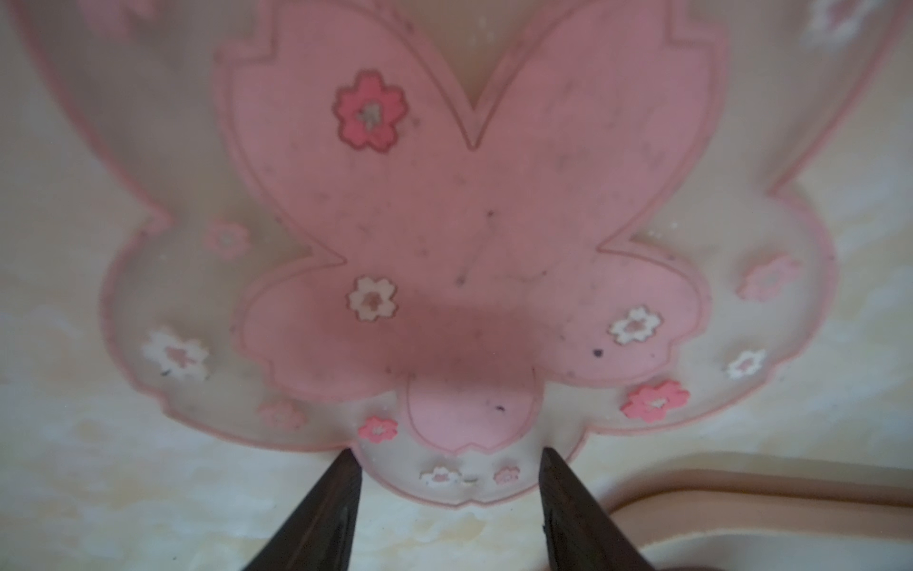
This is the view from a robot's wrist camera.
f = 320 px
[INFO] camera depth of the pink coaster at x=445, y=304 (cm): 6.8
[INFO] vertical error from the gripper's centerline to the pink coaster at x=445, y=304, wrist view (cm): up: 5.3
